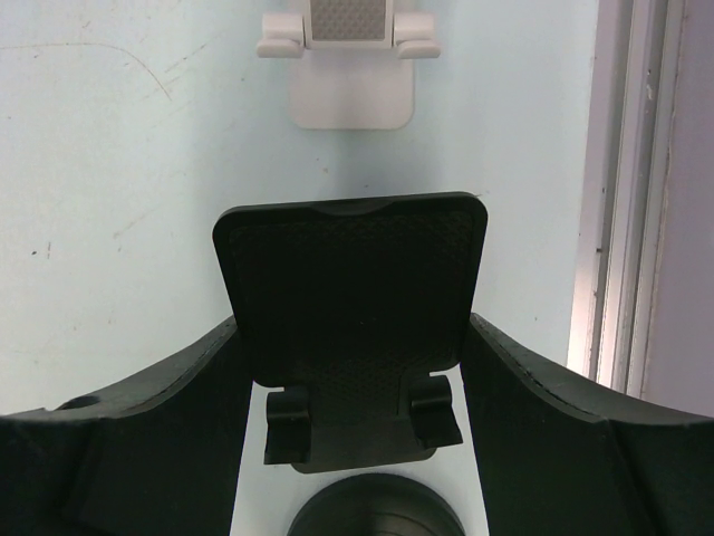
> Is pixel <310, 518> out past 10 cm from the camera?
yes
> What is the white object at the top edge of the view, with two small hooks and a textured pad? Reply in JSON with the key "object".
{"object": "phone stand"}
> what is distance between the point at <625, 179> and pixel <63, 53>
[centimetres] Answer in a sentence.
Measured in 3D, the distance from the point at <625, 179> to pixel <63, 53> is 32.6 cm.
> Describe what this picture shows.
A dark gripper holds a black folding phone stand above a pale, scuffed surface, with a similar white stand lying at the top and a ridged strip along the right side.
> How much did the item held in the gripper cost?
Can't tell from the photo.
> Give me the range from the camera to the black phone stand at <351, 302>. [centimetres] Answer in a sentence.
Relative to the camera, the black phone stand at <351, 302> sits at a depth of 12.9 cm.
